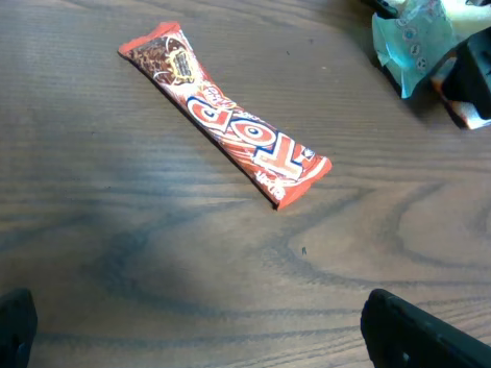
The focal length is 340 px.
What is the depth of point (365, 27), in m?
0.37
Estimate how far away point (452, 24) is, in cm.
30.9
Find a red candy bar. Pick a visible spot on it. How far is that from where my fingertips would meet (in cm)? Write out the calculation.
Where the fingertips would meet: pixel (192, 308), depth ≈ 9.5 cm
Red candy bar: pixel (283, 166), depth ≈ 23.2 cm
Forward = object depth - fingertip depth = 23.2 - 9.5 = 13.7 cm
Right of the fingertips ≈ 6.0 cm
Down from the fingertips ≈ -4.9 cm
Straight-line distance = sqrt(forward^2 + right^2 + down^2) = sqrt(13.7^2 + 6.0^2 + (-4.9)^2) = 15.7 cm
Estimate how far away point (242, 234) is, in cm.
22.4
